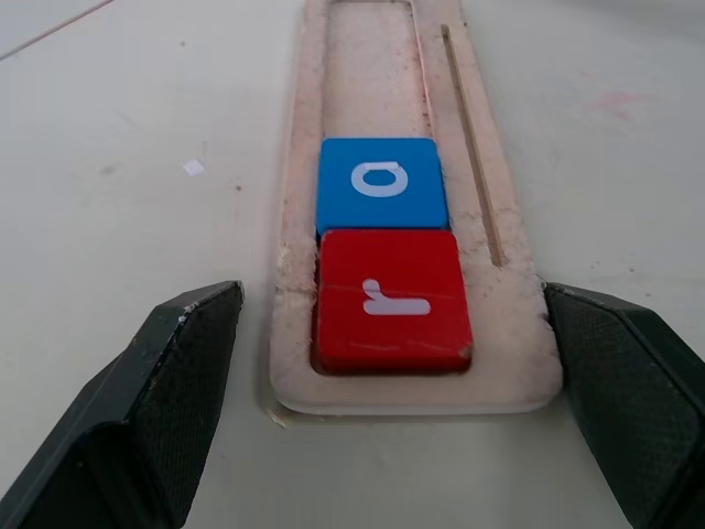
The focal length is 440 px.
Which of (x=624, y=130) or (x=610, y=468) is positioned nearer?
(x=610, y=468)

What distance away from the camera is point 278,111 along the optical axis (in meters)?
0.138

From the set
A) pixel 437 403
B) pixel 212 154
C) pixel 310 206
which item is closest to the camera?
pixel 437 403

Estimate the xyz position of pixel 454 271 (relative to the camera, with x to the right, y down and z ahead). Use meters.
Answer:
(0.021, 0.001, 0.092)

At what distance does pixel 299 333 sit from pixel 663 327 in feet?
0.213

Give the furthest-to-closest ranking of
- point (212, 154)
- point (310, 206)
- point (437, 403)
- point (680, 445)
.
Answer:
point (212, 154) → point (310, 206) → point (437, 403) → point (680, 445)

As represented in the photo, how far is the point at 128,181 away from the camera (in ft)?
0.400

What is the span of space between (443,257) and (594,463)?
51mm

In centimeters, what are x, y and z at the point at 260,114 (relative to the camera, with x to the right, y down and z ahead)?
(-3.0, -4.9, 13.7)

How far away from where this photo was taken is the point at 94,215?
0.116 m

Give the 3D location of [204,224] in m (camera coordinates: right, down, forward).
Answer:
(-0.040, -0.012, 0.115)

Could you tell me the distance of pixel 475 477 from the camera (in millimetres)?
84

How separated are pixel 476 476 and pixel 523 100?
11.5 centimetres

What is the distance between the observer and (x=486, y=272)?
0.320 ft

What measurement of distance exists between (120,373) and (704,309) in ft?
0.404

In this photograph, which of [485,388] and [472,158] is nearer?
[485,388]

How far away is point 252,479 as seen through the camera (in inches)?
3.26

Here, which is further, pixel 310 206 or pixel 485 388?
pixel 310 206

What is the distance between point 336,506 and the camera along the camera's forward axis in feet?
0.266

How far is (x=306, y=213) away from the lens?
0.105m

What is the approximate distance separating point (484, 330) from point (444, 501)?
1.35 inches

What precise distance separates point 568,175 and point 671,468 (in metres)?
0.085

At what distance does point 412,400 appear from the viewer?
0.083 meters
